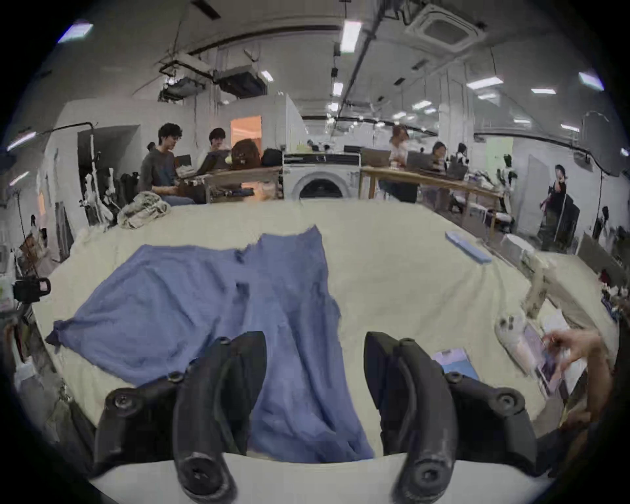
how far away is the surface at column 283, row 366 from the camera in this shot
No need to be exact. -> 19 cm
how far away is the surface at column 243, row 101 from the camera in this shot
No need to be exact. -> 450 cm
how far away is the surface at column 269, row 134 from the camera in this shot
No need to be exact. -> 517 cm
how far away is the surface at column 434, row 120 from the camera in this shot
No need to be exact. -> 510 cm
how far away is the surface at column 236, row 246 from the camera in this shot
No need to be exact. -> 49 cm
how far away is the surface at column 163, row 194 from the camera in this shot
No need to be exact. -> 132 cm
